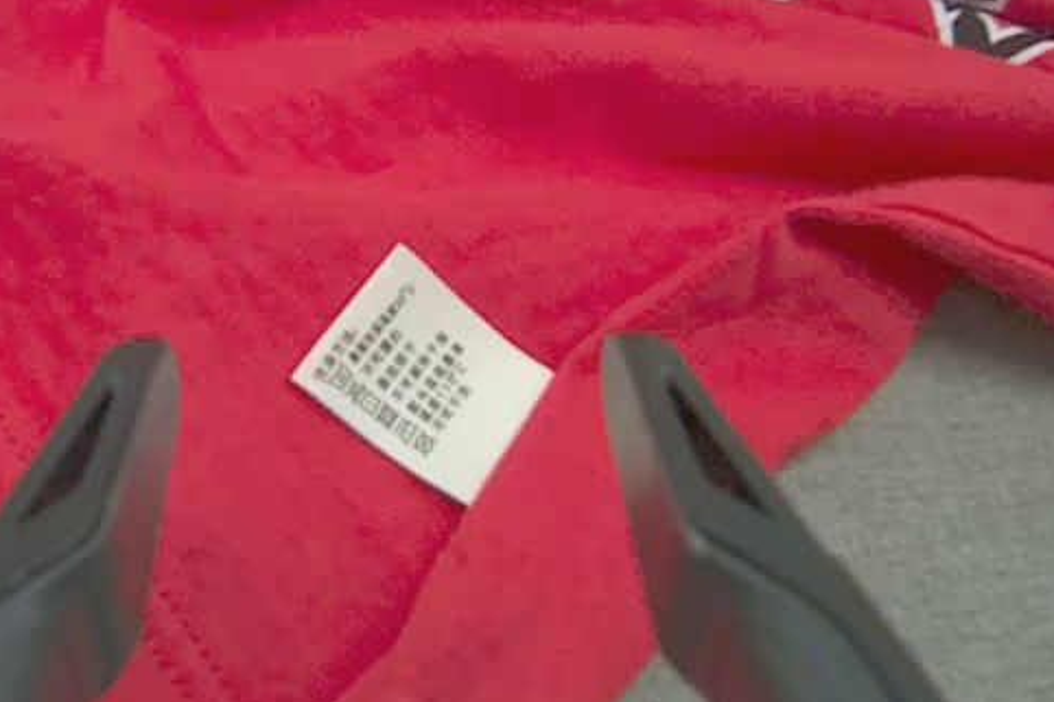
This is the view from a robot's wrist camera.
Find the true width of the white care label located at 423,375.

31 millimetres

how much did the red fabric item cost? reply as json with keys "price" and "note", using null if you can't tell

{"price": null, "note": "can't tell the price from the photo"}

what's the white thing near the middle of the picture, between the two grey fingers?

a fabric care label

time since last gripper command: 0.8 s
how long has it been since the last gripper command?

it's been 0.8 seconds since the last gripper command.

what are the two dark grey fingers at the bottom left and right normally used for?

they're used for gripping and picking things up.

